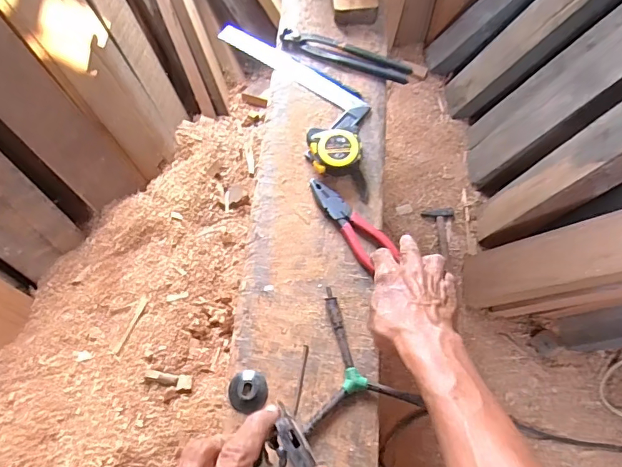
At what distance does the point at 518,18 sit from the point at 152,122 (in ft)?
3.087

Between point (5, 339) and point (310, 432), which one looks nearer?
point (310, 432)

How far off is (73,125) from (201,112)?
40.3 cm

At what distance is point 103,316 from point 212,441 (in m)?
0.635

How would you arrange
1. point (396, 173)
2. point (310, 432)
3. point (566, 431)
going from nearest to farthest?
point (310, 432)
point (566, 431)
point (396, 173)

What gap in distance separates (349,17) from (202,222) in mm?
498

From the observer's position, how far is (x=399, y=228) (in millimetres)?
1269

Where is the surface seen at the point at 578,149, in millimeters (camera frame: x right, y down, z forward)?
(567, -179, 951)

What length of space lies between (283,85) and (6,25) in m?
0.454

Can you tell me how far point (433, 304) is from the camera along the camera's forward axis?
17.30 inches

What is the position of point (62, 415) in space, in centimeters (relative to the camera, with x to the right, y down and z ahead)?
(-38.9, 28.4, 71.3)

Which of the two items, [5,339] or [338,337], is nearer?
[338,337]

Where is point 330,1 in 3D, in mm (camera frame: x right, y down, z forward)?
(33, -403, 784)

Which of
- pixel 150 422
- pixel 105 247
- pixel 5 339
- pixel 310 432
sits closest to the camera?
pixel 310 432

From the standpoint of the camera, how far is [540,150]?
1.060 metres

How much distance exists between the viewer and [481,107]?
129.1cm

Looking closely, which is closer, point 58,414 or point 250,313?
point 250,313

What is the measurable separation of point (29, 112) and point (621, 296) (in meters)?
1.192

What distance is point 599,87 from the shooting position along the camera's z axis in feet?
3.028

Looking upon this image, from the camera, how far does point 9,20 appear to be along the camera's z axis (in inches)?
28.58

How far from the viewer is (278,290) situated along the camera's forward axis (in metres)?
0.572

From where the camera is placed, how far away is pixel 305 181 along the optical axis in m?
0.633

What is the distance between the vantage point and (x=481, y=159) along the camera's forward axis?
1277 millimetres
